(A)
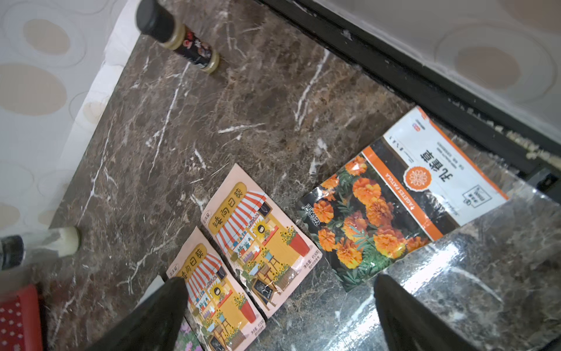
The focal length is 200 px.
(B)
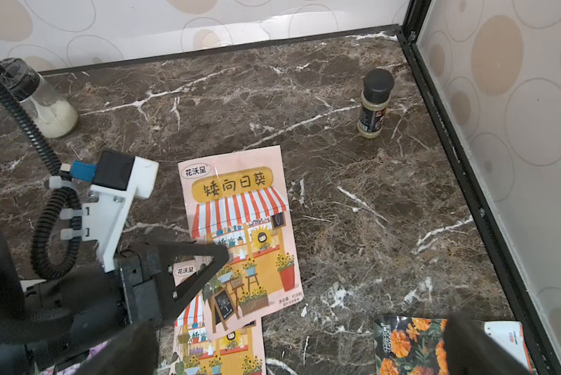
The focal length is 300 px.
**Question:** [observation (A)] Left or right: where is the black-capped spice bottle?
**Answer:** Left.

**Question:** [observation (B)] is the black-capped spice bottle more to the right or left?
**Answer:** Right.

